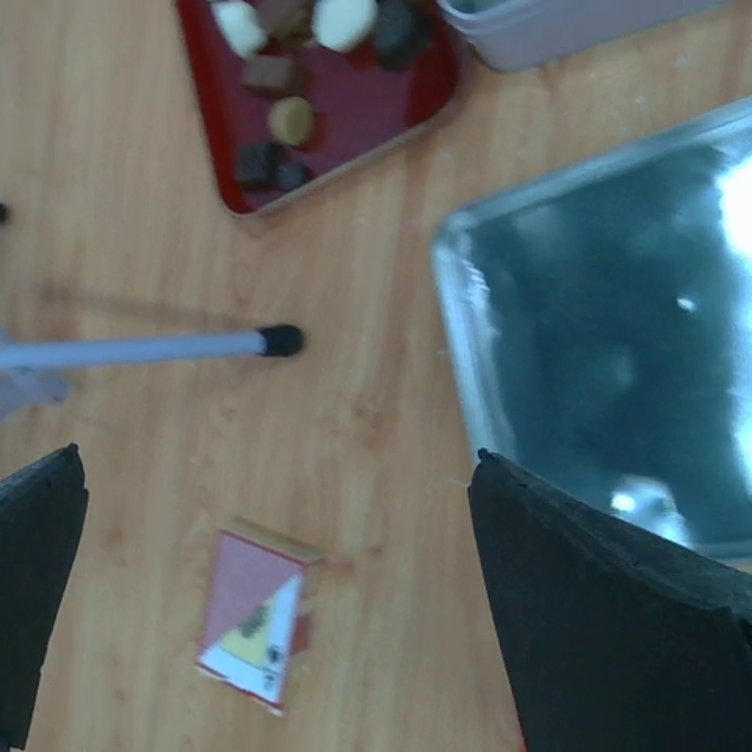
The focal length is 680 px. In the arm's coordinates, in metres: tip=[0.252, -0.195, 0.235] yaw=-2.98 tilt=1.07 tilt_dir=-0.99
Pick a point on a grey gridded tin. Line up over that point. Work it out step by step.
Grey gridded tin: pixel (683, 289)
Spot straight below the gripper: (543, 436)
Gap right in the image ≈ 0.059 m
Gap up in the image ≈ 0.066 m
Image right, in the arm's axes = (cos(yaw), sin(yaw)) = (cos(-2.98), sin(-2.98)) = (-0.987, -0.161)
Image up, in the arm's axes = (-sin(yaw), cos(yaw)) = (0.161, -0.987)
Move = gap right × image right + gap up × image up = 0.059 × (-0.987, -0.161) + 0.066 × (0.161, -0.987) = (-0.048, -0.075) m
Goal = tip + move = (0.252, -0.195) + (-0.048, -0.075) = (0.204, -0.270) m
Length of the move = √((-0.048)² + (-0.075)²) = 0.089 m
Lined up to begin with (within 0.02 m)? 0.089 ≥ 0.02, so no
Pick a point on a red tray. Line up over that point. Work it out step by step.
Red tray: pixel (379, 105)
Spot straight below the gripper: (543, 436)
Gap right in the image ≈ -0.087 m
Gap up in the image ≈ 0.181 m
Image right, in the arm's axes = (cos(yaw), sin(yaw)) = (cos(-2.98), sin(-2.98)) = (-0.987, -0.161)
Image up, in the arm's axes = (-sin(yaw), cos(yaw)) = (0.161, -0.987)
Move = gap right × image right + gap up × image up = -0.087 × (-0.987, -0.161) + 0.181 × (0.161, -0.987) = (0.115, -0.165) m
Goal = tip + move = (0.252, -0.195) + (0.115, -0.165) = (0.367, -0.360) m
Length of the move = √(0.115² + (-0.165)²) = 0.201 m
Lined up to begin with (within 0.02 m)? 0.201 ≥ 0.02, so no
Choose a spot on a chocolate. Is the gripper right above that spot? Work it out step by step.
Chocolate: pixel (273, 74)
Spot straight below the gripper: (543, 436)
Gap right in the image ≈ -0.148 m
Gap up in the image ≈ 0.210 m
Image right, in the arm's axes = (cos(yaw), sin(yaw)) = (cos(-2.98), sin(-2.98)) = (-0.987, -0.161)
Image up, in the arm's axes = (-sin(yaw), cos(yaw)) = (0.161, -0.987)
Move = gap right × image right + gap up × image up = -0.148 × (-0.987, -0.161) + 0.210 × (0.161, -0.987) = (0.180, -0.183) m
Goal = tip + move = (0.252, -0.195) + (0.180, -0.183) = (0.432, -0.378) m
Length of the move = √(0.180² + (-0.183)²) = 0.257 m
Lined up (within 0.02 m)? 0.257 ≥ 0.02, so no
